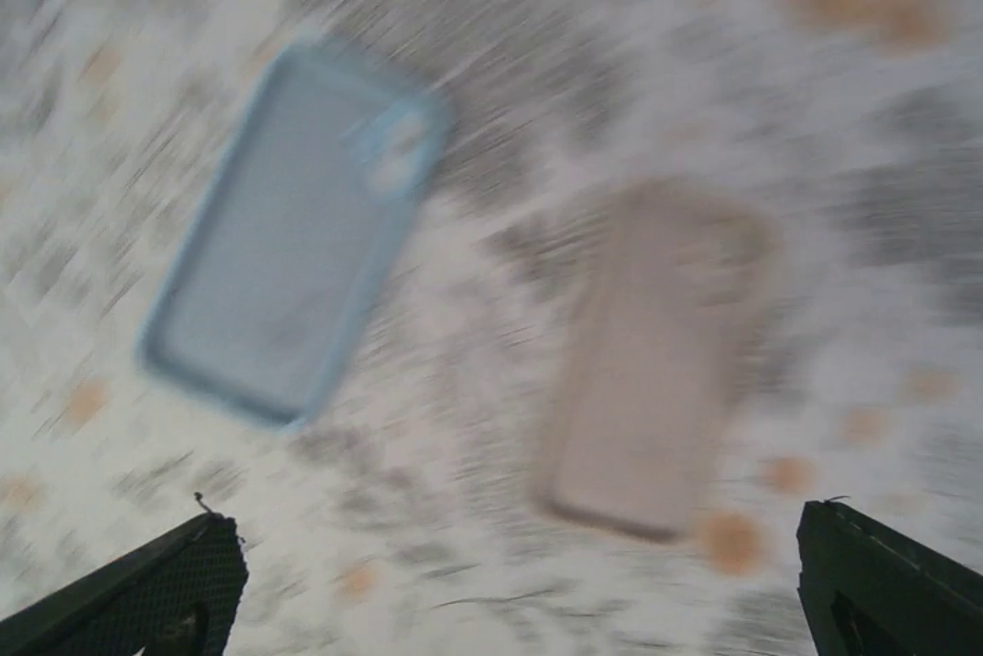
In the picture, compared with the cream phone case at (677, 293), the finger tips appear lower.
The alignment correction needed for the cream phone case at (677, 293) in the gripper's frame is 3 inches to the right and 1 inch down.
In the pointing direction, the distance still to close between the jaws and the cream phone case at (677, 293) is 7 inches.
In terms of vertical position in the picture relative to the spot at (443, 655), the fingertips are further up.
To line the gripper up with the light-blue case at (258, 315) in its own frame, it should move 4 inches to the left and 1 inch down.
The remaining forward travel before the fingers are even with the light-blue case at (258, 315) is 6 inches.
